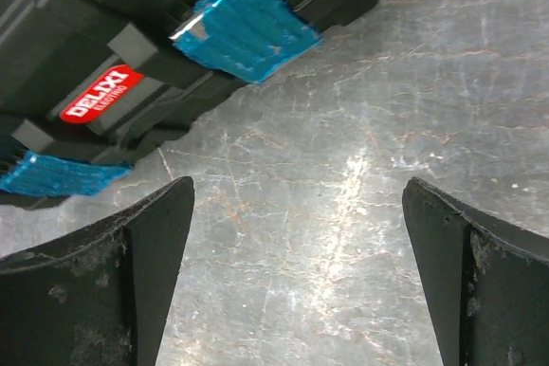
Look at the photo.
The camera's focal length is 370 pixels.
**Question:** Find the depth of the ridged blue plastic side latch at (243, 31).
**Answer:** 242 mm

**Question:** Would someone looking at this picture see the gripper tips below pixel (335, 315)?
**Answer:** No

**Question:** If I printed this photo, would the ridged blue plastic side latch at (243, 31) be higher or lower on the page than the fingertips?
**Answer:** Higher

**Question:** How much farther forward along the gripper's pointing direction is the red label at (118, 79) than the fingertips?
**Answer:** 130 mm

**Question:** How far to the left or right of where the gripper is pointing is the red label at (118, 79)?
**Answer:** Left: 132 mm

